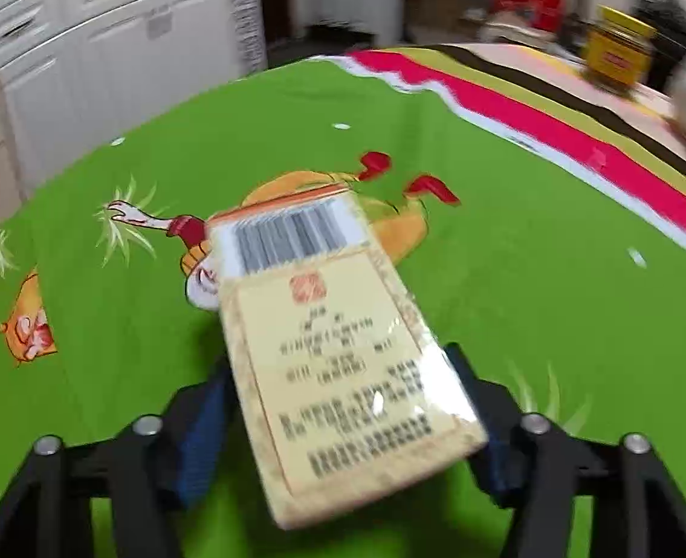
[request] Distance from camera: which is greater, the point at (275,528) or the point at (429,8)? Format: JSON
[reply] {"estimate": "point at (429,8)"}
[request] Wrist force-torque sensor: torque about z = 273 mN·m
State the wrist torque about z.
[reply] The wrist torque about z is 273 mN·m.
[request] Quick one: depth of the point at (340,520), in centimetres? Format: JSON
[reply] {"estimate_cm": 10.6}
[request] Next, the distance between the point at (429,8) and the yellow barcoded carton @ (338,340). (Unit: centimetres) Format: JSON
[reply] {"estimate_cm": 396.8}
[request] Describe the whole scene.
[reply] A pale yellow box with a barcode and printed text is between the two dark gripper fingers, above a bright green cloth with cartoon figures and colorful stripes along one side. In the background there are white cabinets on the left and a jar with a yellow lid on the right.
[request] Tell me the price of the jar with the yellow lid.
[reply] Can't tell from the photo.
[request] Which would the camera see as farther away: the yellow barcoded carton @ (338,340) or the point at (48,84)? Format: JSON
[reply] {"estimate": "point at (48,84)"}
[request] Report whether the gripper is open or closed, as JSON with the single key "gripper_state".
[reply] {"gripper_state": "open"}
